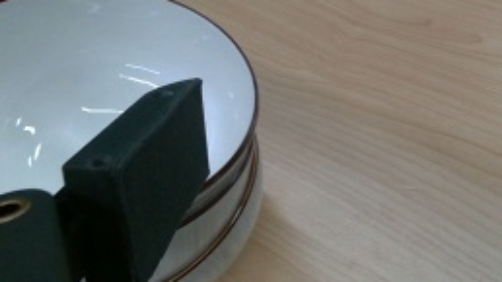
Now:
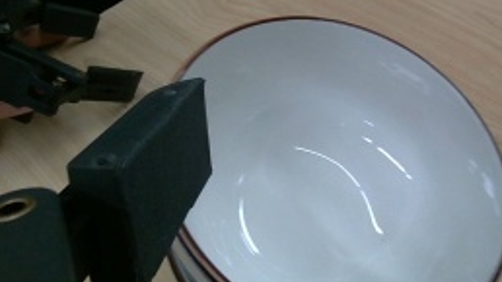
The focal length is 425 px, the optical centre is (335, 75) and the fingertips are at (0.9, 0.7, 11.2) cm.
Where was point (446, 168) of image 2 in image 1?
[217, 104]
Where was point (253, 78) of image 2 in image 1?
[35, 45]
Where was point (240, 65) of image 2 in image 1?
[18, 33]
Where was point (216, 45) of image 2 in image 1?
out of view
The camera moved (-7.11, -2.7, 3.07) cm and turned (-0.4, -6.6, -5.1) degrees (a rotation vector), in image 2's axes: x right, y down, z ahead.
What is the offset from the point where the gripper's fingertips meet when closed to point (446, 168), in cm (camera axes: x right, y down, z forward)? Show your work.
Match in image 1: (217, 104)
Lens distortion: small
With the camera's turn undone = (217, 104) rotated by (0.4, 6.6, 5.1) degrees = (266, 92)
Shift in x = 266 - 446 = -180 px
Pixels from centre = 266 - 335 = -69 px
Depth = (focal length · move right - pixels from centre · move ahead) / shift = (425 · (-7.11) - (-69) · 3.07) / (-180) = (-3021.75 - (-211.83)) / (-180) = -2809.92 / (-180) = 15.6 cm
Right of the camera = (x - centre x) · depth / focal length = (446 - 335) · 15.6 / 425 = 4.1 cm
Down from the camera = (y - centre y) · depth / focal length = (168 - 75) · 15.6 / 425 = 3.4 cm
Offset = (right, down, depth) - fingertips = (4.1, 3.4, 15.6) - (0.9, 0.7, 11.2) = (3.2, 2.7, 4.4) cm
Between the fingers? no
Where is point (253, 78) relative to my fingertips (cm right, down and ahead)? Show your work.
Match in image 1: (35, 45)
Lens distortion: small
With the camera's turn undone = (35, 45) rotated by (0.4, 6.6, 5.1) degrees = (106, 22)
Shift in x = 106 - 253 = -147 px
Pixels from centre = 106 - 335 = -229 px
Depth = (focal length · move right - pixels from centre · move ahead) / shift = (425 · (-7.11) - (-229) · 3.07) / (-147) = (-3021.75 - (-703.03)) / (-147) = -2318.72 / (-147) = 15.8 cm
Right of the camera = (x - centre x) · depth / focal length = (253 - 335) · 15.8 / 425 = -3.0 cm
Down from the camera = (y - centre y) · depth / focal length = (78 - 75) · 15.8 / 425 = 0.1 cm
Offset = (right, down, depth) - fingertips = (-3.0, 0.1, 15.8) - (0.9, 0.7, 11.2) = (-3.9, -0.6, 4.6) cm
Between the fingers? no
